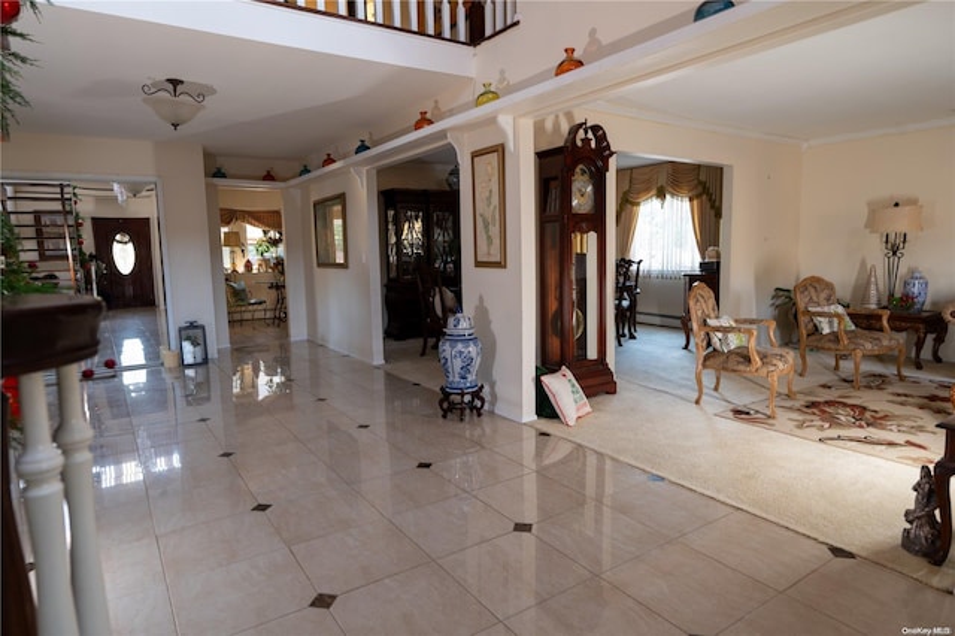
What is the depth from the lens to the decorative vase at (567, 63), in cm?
360.9
